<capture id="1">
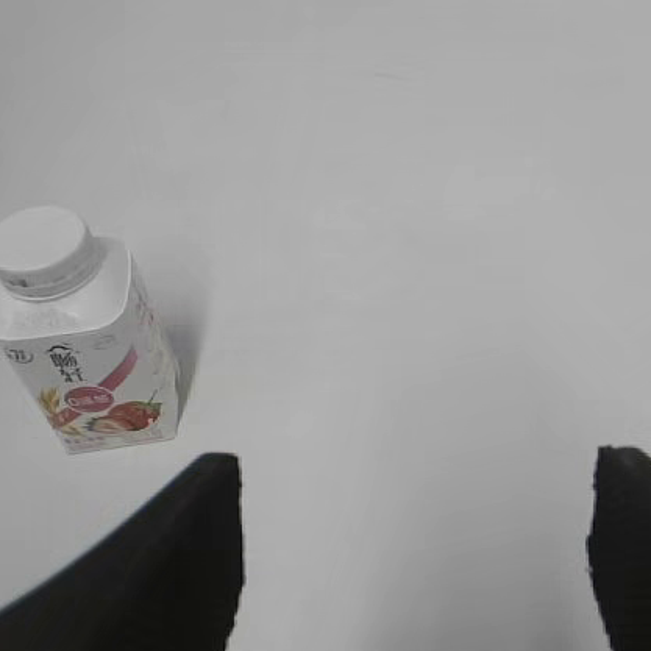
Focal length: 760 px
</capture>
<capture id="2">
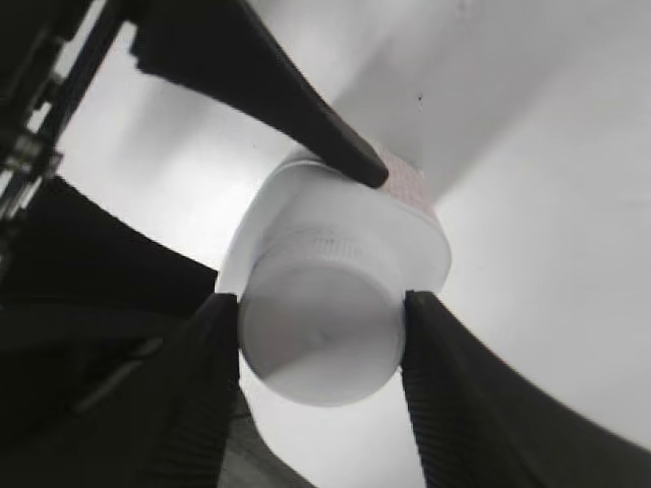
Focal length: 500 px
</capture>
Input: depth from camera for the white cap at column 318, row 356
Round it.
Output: 11cm
